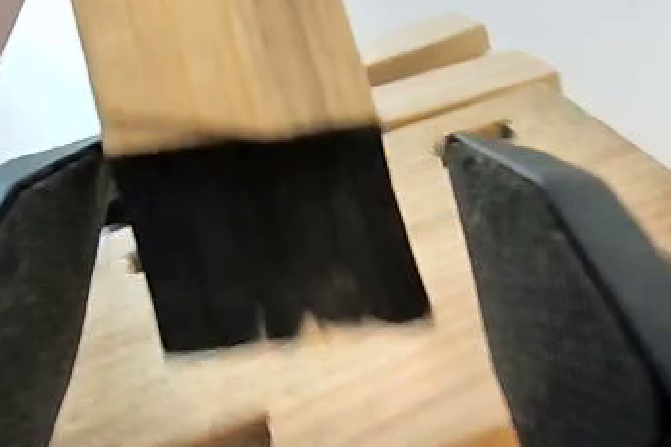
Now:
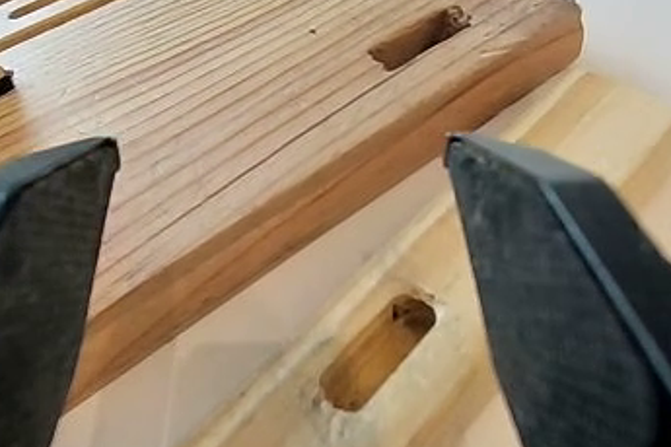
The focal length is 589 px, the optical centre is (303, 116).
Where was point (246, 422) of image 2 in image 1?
out of view
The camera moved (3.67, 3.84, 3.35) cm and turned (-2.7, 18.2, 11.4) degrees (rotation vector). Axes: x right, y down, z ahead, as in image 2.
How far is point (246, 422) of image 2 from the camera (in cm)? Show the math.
Match in image 1: out of view, so can't triangulate
Depth ≈ 10.6 cm
